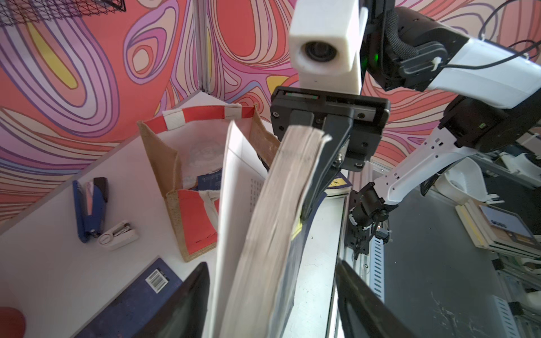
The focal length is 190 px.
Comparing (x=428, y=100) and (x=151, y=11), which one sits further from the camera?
(x=428, y=100)

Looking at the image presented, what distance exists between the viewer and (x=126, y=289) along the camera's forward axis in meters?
0.376

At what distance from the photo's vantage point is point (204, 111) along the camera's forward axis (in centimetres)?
41.8

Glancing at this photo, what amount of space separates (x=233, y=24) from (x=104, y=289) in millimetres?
793

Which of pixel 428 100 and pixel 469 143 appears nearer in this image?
pixel 469 143

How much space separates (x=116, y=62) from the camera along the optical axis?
1.700 feet

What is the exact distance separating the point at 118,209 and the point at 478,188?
1232mm

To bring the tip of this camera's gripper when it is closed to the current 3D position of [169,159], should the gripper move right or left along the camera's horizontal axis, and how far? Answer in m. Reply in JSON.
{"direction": "left", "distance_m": 0.184}

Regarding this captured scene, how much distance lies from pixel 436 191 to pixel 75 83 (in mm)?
1218

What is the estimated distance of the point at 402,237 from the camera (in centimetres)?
60.0

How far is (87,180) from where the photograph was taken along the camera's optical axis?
1.630 ft

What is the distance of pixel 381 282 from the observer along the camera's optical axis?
0.500m

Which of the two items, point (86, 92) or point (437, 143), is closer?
point (437, 143)

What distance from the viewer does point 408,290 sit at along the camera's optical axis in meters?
0.504

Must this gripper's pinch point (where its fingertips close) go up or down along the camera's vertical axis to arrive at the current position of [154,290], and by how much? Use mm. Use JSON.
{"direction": "down", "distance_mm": 185}

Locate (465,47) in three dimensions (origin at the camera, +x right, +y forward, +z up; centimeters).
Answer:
(21.4, 20.8, 12.3)

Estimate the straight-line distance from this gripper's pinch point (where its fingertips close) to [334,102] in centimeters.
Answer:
13.1

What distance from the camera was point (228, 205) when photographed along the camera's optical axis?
3.16 inches

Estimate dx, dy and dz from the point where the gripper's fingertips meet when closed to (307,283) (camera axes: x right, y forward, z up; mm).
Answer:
(88, 367, -219)

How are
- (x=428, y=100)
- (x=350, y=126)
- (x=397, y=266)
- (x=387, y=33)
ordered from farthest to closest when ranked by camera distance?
(x=428, y=100), (x=397, y=266), (x=387, y=33), (x=350, y=126)

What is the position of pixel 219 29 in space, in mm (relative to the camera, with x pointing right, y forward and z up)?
(-196, 713, 482)

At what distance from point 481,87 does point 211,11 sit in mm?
782

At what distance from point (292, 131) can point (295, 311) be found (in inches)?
18.22

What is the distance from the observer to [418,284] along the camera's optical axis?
1.699ft

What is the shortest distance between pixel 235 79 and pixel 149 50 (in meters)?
0.322

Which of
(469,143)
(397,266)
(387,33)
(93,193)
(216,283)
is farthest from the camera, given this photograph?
(397,266)

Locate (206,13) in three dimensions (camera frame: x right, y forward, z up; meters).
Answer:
(-0.240, 0.693, 0.526)
